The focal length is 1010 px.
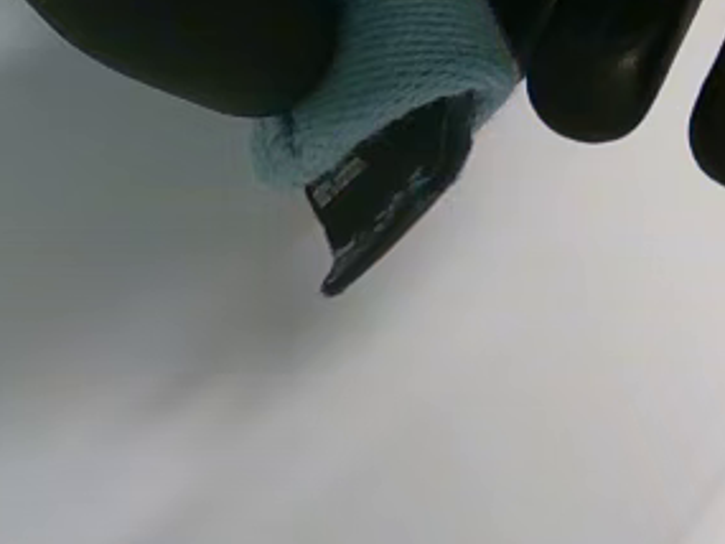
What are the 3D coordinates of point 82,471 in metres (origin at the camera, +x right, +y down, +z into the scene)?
(-0.061, 0.044, 0.234)

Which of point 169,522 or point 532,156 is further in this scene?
point 532,156

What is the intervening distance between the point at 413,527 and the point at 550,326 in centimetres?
8.4

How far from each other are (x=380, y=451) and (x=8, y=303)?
10.7cm

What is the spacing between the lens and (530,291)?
32.8 centimetres

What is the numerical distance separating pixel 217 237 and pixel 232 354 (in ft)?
0.098

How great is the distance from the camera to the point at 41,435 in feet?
0.752

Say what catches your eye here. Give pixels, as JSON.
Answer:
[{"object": "small black label", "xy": [385, 199]}]

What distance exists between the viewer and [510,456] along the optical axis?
1.019 ft

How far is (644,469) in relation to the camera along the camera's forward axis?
34.7 centimetres

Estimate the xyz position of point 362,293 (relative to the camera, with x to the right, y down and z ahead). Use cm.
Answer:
(0.0, 0.6, 28.7)

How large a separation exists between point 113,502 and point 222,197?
0.079m

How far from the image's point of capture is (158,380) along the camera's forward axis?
247mm

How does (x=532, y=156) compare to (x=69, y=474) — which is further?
(x=532, y=156)

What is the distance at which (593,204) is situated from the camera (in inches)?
14.01

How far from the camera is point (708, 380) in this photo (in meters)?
0.378

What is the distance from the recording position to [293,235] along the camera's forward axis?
0.275 metres
